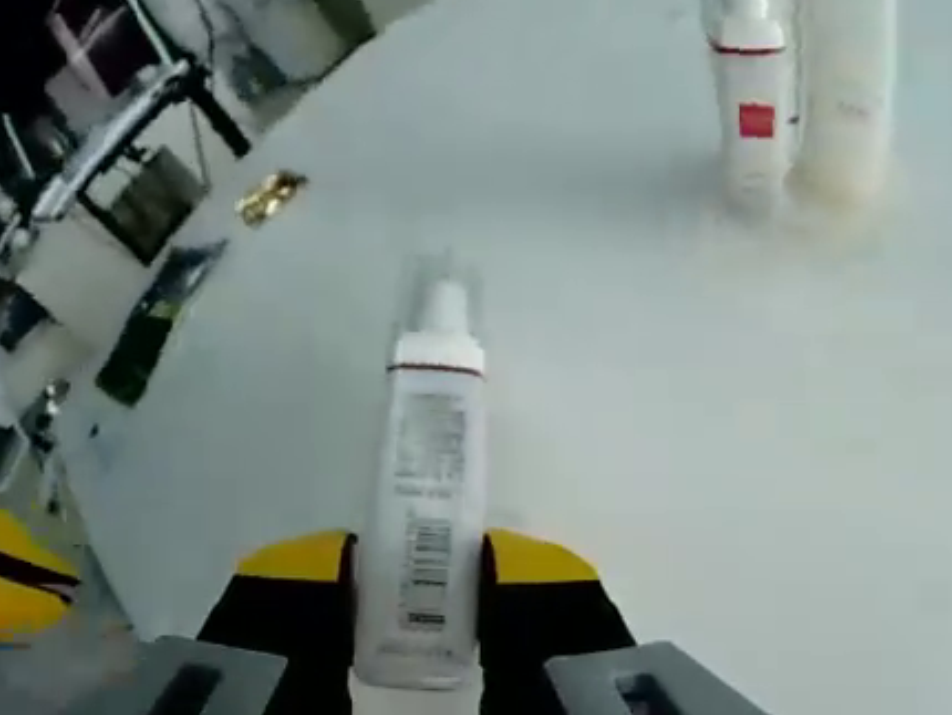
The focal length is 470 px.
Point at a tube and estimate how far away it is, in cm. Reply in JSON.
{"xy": [421, 541], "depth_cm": 9.5}
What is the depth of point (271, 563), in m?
0.09
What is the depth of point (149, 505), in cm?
22.9
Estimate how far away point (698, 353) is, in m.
0.15
